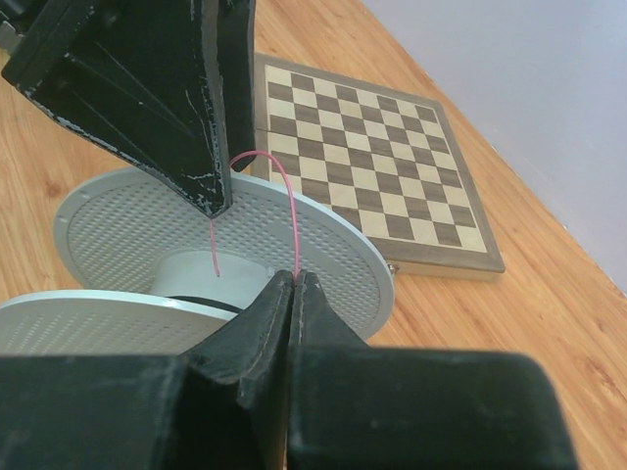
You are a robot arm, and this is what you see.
I need to know which is nearer the camera, the spot at (x=502, y=130) or the spot at (x=125, y=70).
Answer:
The spot at (x=125, y=70).
Which has the larger distance to the camera, the spot at (x=551, y=153) or the spot at (x=21, y=19)?
Answer:
The spot at (x=551, y=153).
Which is closer to the camera if you compare the spot at (x=246, y=57) and the spot at (x=258, y=401)?
Answer:
The spot at (x=258, y=401).
Depth reading at the spot at (x=227, y=362)?
Answer:
7.3 centimetres.
